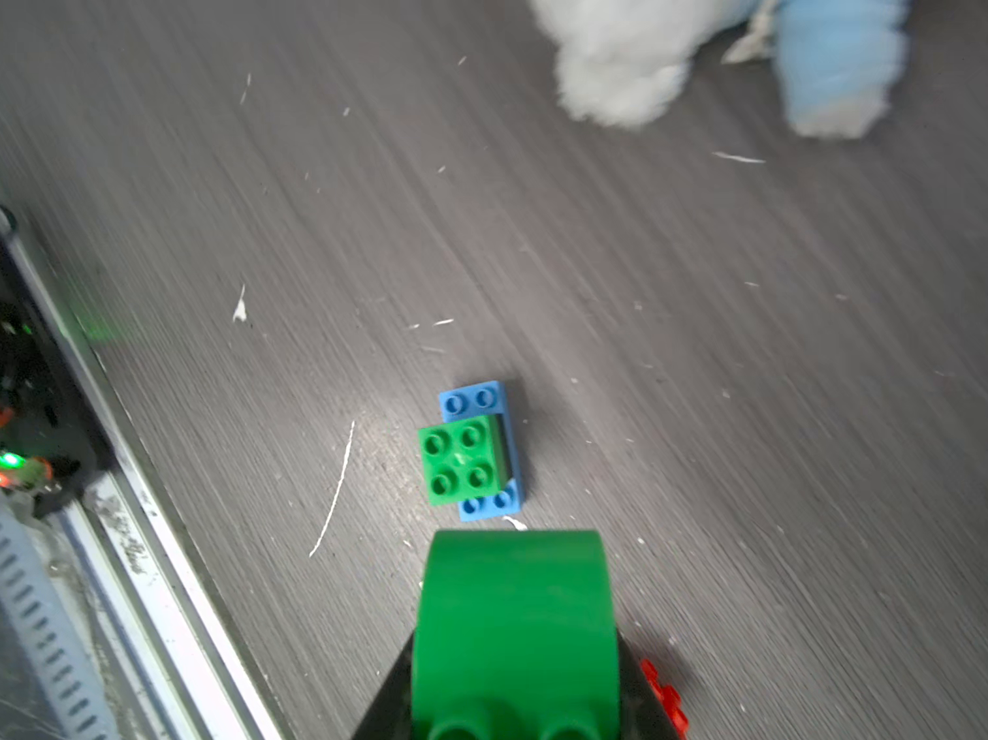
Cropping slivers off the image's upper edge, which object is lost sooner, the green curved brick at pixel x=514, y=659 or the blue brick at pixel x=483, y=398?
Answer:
the blue brick
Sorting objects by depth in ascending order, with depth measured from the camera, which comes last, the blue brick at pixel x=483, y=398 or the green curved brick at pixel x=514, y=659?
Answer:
the blue brick
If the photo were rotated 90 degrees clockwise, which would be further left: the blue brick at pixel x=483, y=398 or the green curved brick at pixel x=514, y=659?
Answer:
the green curved brick
